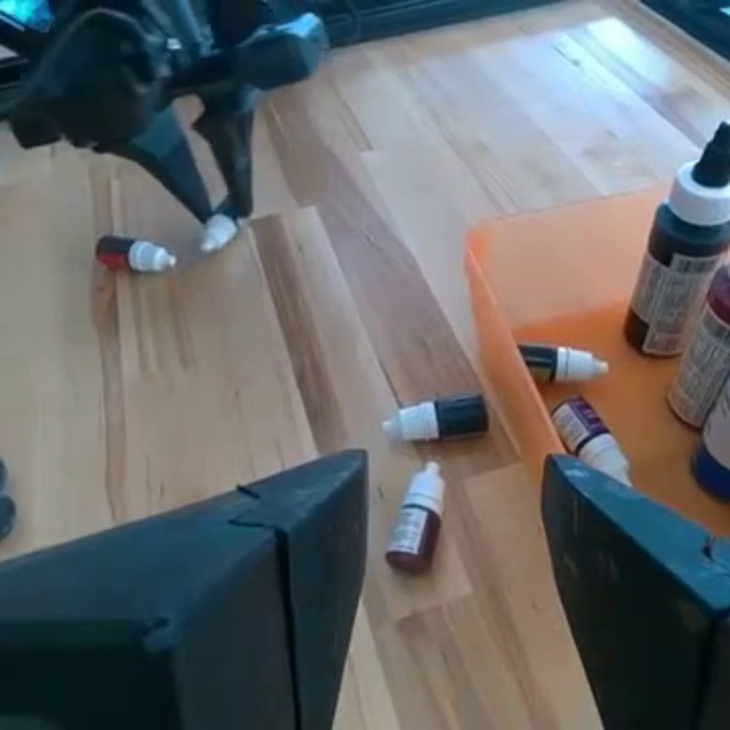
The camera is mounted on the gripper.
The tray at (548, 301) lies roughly 260 millimeters from the fingertips.
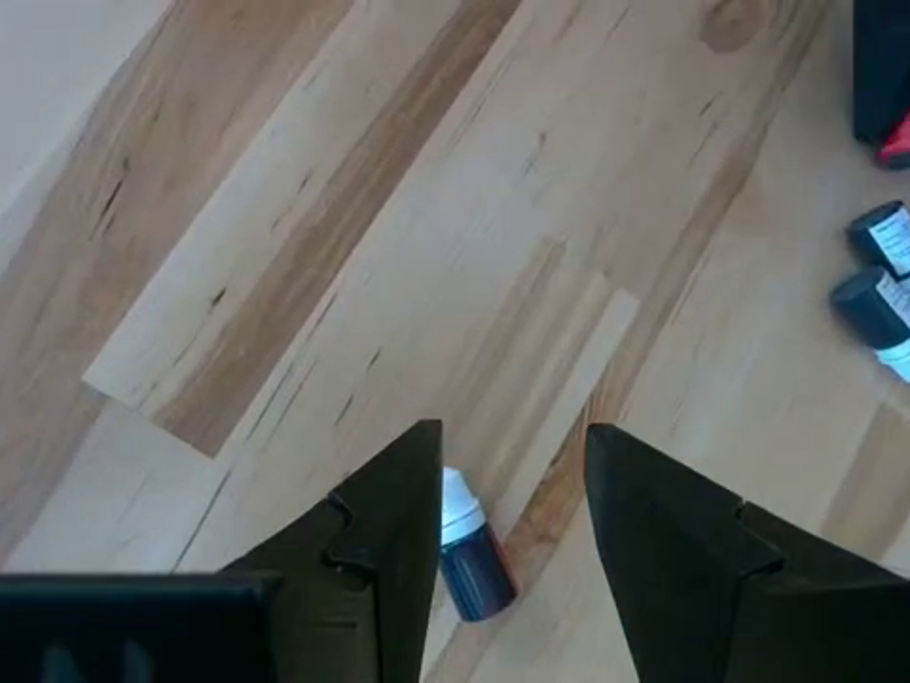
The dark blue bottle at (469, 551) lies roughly 77 millimeters from the fingertips.
